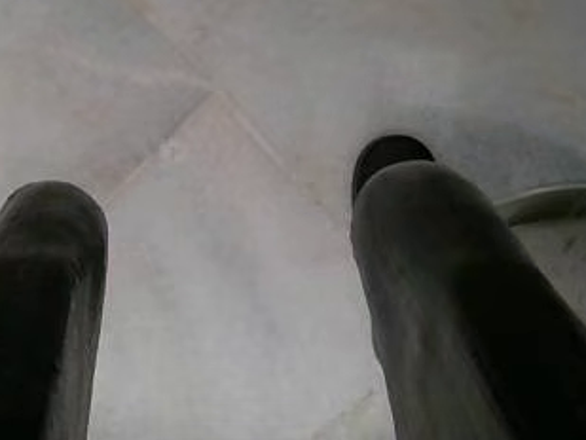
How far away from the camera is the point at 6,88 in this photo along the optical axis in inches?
25.30

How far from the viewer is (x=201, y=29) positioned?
2.077 feet

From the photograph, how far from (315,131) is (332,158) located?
0.085 feet

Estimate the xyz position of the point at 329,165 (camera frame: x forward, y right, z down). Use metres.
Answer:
(0.648, 0.028, -0.045)

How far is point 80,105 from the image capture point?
64.4 cm

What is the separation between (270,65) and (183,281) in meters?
0.198

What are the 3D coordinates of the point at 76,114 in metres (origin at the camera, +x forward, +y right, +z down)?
(0.645, -0.186, -0.090)

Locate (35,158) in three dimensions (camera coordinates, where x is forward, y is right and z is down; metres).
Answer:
(0.651, -0.225, -0.053)

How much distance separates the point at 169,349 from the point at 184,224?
0.112 metres

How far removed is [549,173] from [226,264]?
27.0 centimetres

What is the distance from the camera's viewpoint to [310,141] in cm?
64.5

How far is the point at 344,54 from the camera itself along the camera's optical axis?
63.5cm

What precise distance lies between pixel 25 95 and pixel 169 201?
0.156 metres

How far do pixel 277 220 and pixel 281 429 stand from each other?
0.182m

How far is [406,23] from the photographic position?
2.073 feet

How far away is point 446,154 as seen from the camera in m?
0.644

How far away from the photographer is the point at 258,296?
66.6 cm

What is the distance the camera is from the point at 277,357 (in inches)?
26.50
